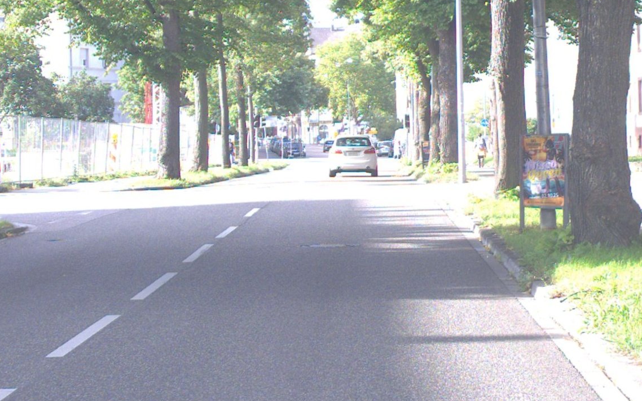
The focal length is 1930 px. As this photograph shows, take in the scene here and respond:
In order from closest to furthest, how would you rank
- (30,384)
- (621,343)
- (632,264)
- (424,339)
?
(30,384) < (621,343) < (424,339) < (632,264)

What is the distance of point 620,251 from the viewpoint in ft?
57.7

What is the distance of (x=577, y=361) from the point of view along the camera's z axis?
12.4 m

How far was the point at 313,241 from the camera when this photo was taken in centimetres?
2495

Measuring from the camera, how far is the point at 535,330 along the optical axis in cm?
1431

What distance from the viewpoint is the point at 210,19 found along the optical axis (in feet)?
198

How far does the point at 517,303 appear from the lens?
16314mm

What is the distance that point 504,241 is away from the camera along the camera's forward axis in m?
24.1

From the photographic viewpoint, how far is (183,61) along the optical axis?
58.4 m

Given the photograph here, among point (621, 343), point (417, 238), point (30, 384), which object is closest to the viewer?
point (30, 384)

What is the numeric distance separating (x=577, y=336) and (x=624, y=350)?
63.8 inches

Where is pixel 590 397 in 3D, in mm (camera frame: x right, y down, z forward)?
(1505, 1097, 10797)

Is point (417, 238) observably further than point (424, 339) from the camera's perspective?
Yes

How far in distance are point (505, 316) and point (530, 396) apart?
14.9 feet

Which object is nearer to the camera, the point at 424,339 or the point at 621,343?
the point at 621,343

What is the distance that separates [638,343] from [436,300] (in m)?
5.30

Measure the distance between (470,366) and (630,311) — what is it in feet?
6.28

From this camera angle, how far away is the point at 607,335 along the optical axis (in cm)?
1294

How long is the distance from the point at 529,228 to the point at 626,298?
994cm

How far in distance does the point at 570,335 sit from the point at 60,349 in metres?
3.62

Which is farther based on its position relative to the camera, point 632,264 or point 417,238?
point 417,238

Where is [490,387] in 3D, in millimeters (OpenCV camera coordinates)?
(993, 1087, 11316)

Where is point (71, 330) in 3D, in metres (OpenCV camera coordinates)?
(-1.89, 0.98, 14.80)
